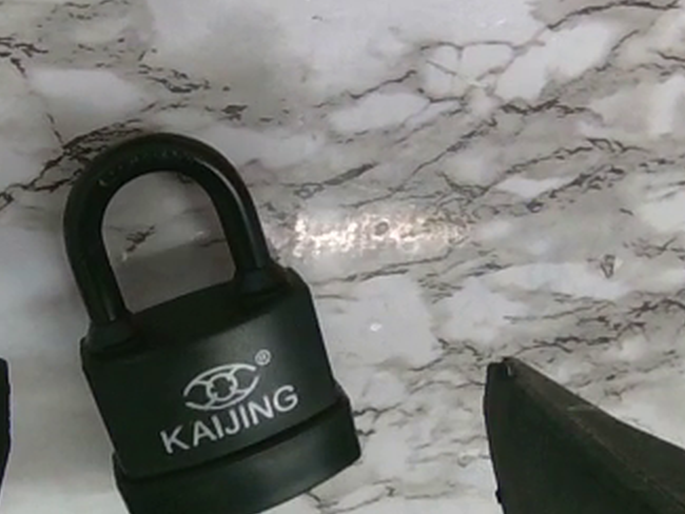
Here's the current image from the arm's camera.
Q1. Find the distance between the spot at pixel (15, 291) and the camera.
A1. ~181mm

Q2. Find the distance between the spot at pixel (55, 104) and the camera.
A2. ~170mm

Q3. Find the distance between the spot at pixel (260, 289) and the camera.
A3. ~182mm

